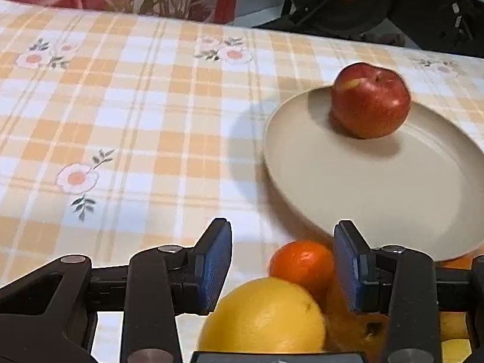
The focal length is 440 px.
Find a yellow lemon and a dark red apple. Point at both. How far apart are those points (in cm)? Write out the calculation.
Yellow lemon: at (271, 315), depth ≈ 18.7 cm
Dark red apple: at (370, 96), depth ≈ 34.9 cm
Difference across the image ≈ 13.3 cm
Depth difference = 34.9 − 18.7 = 16.2 cm
Straight-line distance = √(difference across the image² + depth difference²) = √(13.3² + 16.2²) = 21.0 cm
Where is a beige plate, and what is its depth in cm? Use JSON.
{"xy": [422, 188], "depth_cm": 34.8}
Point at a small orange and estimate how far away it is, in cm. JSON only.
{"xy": [304, 262], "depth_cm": 23.3}
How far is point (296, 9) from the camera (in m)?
1.639
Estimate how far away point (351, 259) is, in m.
0.114
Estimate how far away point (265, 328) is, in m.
0.183
